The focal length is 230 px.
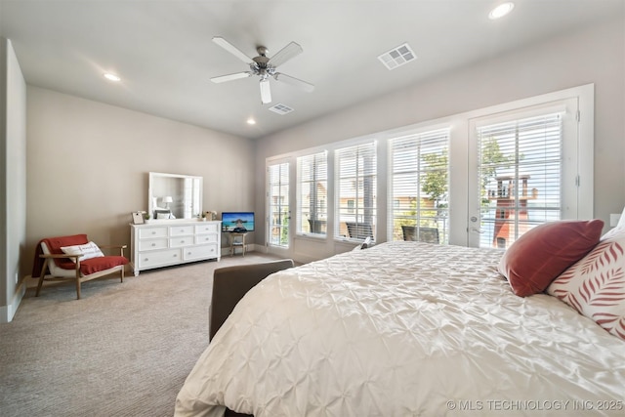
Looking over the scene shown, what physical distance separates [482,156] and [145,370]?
3.84 meters

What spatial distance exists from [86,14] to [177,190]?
3.04m

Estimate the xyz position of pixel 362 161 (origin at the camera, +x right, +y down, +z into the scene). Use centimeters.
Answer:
(86, -80, 386)

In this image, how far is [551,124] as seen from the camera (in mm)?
2301

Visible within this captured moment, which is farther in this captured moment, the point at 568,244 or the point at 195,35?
the point at 195,35

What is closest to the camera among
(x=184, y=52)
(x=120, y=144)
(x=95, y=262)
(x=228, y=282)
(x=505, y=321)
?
(x=505, y=321)

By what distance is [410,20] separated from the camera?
82.1 inches

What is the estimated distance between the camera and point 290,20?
2.09 metres

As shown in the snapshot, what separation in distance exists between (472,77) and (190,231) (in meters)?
5.09

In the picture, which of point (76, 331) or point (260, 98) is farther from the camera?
point (260, 98)

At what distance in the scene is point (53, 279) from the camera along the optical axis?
9.67 ft

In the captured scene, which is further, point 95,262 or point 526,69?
point 95,262

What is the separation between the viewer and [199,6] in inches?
77.3

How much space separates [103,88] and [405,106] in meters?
4.50

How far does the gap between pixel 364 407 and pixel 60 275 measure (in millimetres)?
4076

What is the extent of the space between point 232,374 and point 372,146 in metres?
3.51

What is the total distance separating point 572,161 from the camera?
219cm

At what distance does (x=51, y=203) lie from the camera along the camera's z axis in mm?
3486

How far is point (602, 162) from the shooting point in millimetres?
2072

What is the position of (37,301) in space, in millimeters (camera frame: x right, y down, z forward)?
(-3362, 1135, 2762)

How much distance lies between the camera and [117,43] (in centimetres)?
242

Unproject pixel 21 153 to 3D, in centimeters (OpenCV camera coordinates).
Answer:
(-381, -72, 296)

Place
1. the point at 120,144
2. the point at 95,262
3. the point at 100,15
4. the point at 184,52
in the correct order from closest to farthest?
1. the point at 100,15
2. the point at 184,52
3. the point at 95,262
4. the point at 120,144
